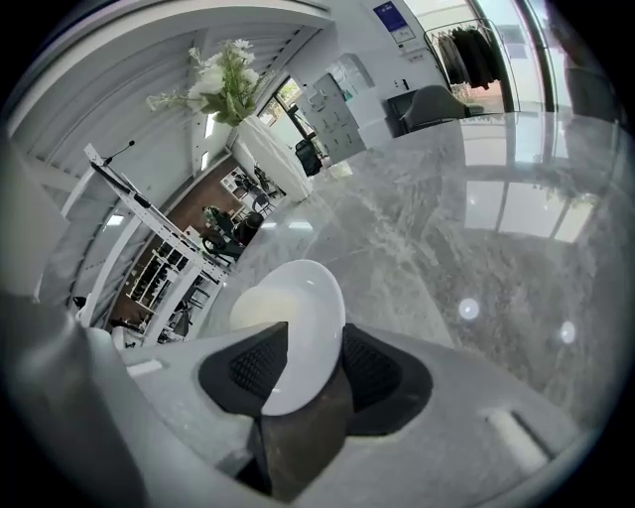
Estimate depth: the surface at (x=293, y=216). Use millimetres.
The surface at (x=293, y=216) is at a depth of 314 millimetres.
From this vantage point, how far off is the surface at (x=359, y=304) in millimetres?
The surface at (x=359, y=304) sits 115 millimetres from the camera.
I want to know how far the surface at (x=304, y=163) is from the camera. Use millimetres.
The camera depth at the surface at (x=304, y=163) is 3163 millimetres.
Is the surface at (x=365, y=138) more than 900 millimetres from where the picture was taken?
Yes
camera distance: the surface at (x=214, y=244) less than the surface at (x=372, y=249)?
No
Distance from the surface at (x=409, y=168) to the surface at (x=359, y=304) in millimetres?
A straight line from the surface at (x=359, y=304) to the surface at (x=409, y=168) would be 211 millimetres long.
